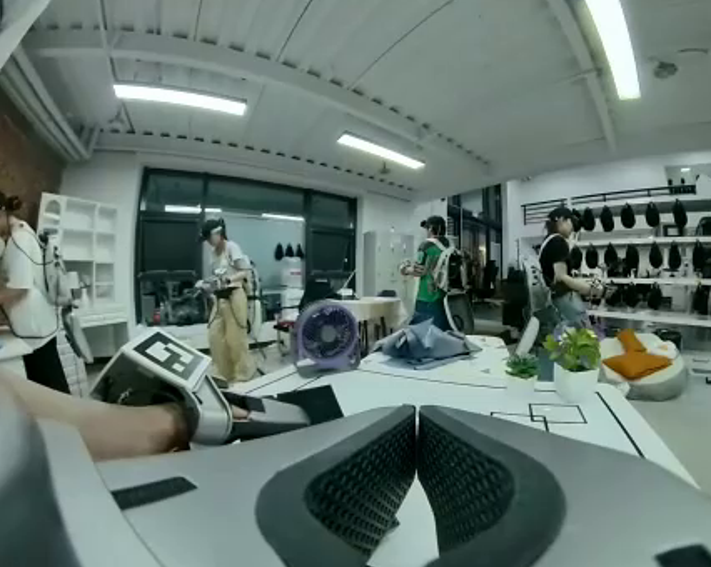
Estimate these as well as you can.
Depth of the point at (241, 235) minus depth of the point at (234, 130) (feet)? Answer in a sentence. -> Relative to the camera, the point at (241, 235) is deeper than the point at (234, 130) by 2.9 feet.
camera to the point at (414, 65) distance pls
I need it in feet. Answer in a sentence. -> From the viewpoint of this photo, the point at (414, 65) is 5.8 feet away.
I'd like the distance from the camera to the point at (483, 207). I need it in feet. Answer in a sentence. -> The point at (483, 207) sits 16.9 feet from the camera.
For this photo, is the point at (406, 294) or the point at (596, 411) closer to the camera? Answer in a sentence. -> When the point at (406, 294) and the point at (596, 411) are compared by distance to the camera, the closer is the point at (596, 411).
Checking: how far is the point at (356, 302) from my camera right now (feet)? Answer in a sentence. -> The image puts the point at (356, 302) at a depth of 9.4 feet.
Can you estimate how far the point at (241, 235) is from the point at (483, 207) (feet)? Answer in a sentence. -> A string stretched from the point at (483, 207) to the point at (241, 235) would measure 16.1 feet.
